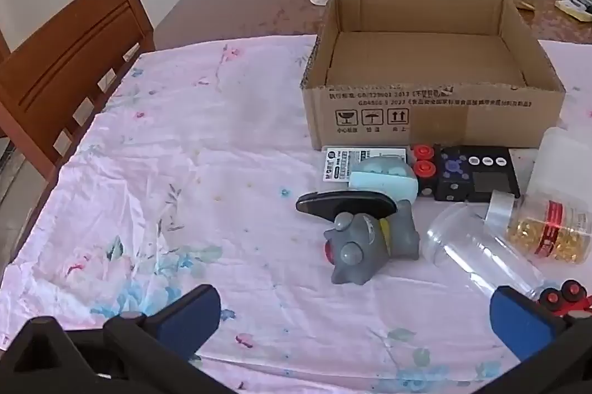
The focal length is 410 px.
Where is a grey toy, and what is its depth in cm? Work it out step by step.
Pixel: (362, 242)
Opposite edges: (326, 253), (418, 234)
Span in pixels = √((418 − 326)² + (253 − 234)²) = 94 px
Real span ≈ 7.1 cm
Distance = focal length × real span ÷ span in pixels = 410 × 7.1 ÷ 94 = 31.0 cm
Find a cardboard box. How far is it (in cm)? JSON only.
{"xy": [399, 70], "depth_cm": 48.3}
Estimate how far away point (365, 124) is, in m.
0.385
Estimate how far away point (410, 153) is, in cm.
39.7
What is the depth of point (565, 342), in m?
0.076
